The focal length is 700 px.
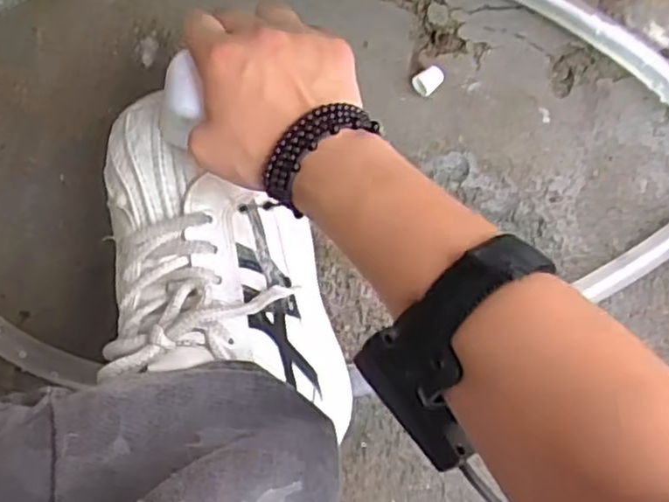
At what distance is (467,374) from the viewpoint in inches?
10.42

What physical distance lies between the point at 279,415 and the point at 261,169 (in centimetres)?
12.2

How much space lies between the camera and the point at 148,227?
39.8 cm

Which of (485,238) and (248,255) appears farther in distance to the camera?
(248,255)

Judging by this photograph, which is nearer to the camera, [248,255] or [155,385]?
[155,385]

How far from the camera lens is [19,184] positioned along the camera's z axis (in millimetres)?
482

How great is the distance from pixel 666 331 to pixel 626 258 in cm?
7.5

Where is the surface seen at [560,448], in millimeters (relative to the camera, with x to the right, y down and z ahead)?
(73, 64, 231)

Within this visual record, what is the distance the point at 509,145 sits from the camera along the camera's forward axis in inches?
21.62

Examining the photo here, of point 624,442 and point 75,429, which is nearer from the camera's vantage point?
point 624,442

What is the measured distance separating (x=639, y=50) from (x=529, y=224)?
15.8 centimetres

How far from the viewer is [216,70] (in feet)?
1.14

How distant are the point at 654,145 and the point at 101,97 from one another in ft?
1.42

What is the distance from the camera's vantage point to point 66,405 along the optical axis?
29.3 centimetres

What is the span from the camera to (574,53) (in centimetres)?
55.9

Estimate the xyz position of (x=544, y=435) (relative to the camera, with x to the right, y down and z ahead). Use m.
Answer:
(0.070, 0.062, 0.237)

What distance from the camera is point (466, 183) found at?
21.44 inches

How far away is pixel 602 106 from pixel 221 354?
380mm

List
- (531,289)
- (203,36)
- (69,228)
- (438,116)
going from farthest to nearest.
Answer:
(438,116)
(69,228)
(203,36)
(531,289)

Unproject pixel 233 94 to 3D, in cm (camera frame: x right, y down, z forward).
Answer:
(-5.1, -7.8, 34.6)

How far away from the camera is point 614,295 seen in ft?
1.86

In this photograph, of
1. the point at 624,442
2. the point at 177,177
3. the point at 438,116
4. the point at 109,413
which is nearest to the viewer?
the point at 624,442

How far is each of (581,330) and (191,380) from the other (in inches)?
7.10
